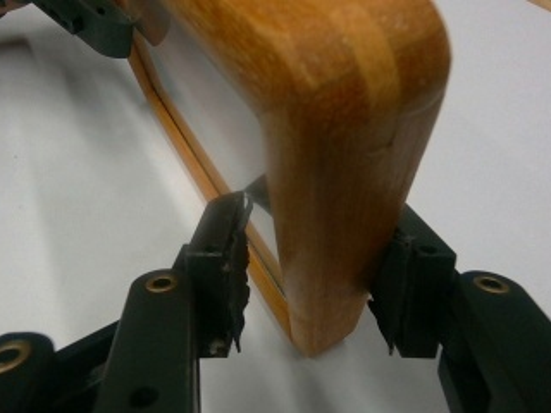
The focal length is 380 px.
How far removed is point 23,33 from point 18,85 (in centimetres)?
6.2

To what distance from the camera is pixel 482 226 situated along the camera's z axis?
17.2 cm

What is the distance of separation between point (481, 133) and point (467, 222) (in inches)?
2.65

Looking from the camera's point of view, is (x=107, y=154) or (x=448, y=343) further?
(x=107, y=154)

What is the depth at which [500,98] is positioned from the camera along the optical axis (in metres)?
0.232

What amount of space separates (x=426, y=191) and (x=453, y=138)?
0.152ft

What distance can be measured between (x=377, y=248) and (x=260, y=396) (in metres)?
0.077

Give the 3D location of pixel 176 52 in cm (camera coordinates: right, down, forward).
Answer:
(-3.6, -5.6, 13.6)

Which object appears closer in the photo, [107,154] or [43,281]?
[43,281]

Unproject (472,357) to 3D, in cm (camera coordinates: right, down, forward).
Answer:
(3.4, 2.6, 6.6)

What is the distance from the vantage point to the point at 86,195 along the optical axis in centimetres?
17.4

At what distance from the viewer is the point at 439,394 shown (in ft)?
0.419

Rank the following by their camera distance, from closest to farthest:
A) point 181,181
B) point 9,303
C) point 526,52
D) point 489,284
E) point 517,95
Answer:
point 489,284
point 9,303
point 181,181
point 517,95
point 526,52

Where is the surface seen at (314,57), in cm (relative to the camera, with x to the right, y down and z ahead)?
(0.5, -1.9, 4.7)

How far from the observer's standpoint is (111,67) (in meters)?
0.236

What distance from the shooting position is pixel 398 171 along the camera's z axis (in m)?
0.062

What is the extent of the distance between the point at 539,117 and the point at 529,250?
0.332ft

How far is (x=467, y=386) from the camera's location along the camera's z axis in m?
0.067

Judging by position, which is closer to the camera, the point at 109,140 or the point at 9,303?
the point at 9,303

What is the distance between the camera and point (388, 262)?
8.1 centimetres

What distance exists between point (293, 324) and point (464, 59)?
24.1 centimetres

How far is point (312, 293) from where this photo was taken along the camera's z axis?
7.9 cm

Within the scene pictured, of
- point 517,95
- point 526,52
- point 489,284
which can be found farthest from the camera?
point 526,52
